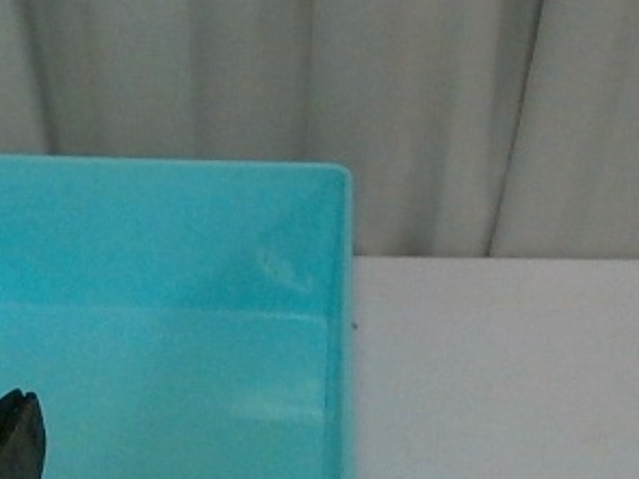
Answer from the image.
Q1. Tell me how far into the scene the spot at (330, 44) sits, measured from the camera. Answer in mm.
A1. Somewhere near 495 mm.

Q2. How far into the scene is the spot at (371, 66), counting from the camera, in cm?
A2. Estimated at 50.7 cm.

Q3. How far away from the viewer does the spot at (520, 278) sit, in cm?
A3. It's roughly 57.6 cm from the lens.

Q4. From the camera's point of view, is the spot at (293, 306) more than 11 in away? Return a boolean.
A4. true

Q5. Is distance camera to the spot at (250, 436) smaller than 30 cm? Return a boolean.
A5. false

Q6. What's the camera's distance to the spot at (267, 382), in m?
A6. Approximately 0.477 m.

